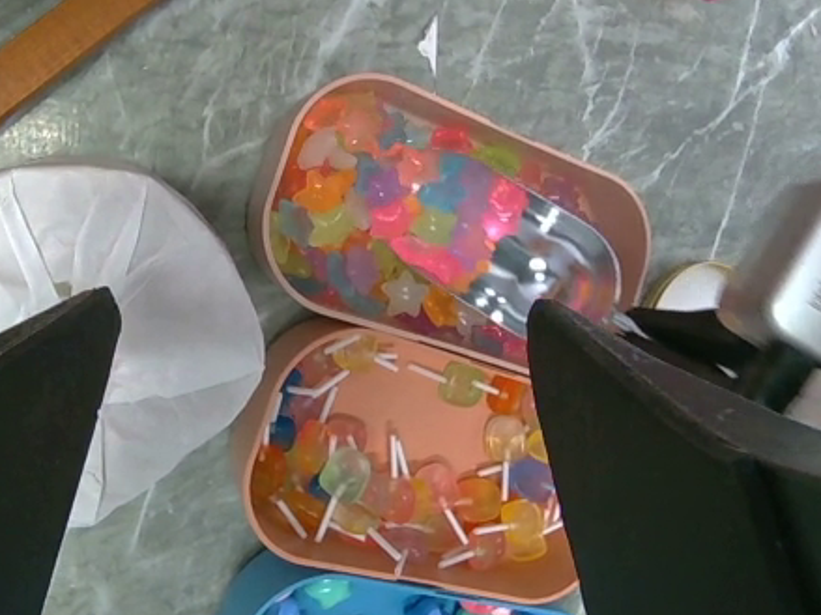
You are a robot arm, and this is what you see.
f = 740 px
how much left or right till im lined up with the blue tray at (376, 602)
In centimetres, please. Number only. Use signs: + is right.
2.0
Left or right: which way must the jaws travel to line up with the white bag at (36, 234)?
left
Distance the end effector must still advance to draw level with the white bag at (36, 234) (centimetres)? Number only.
4.0
What's the z-distance of the blue tray at (376, 602) from the camera (centimetres)? Number only.
35.6
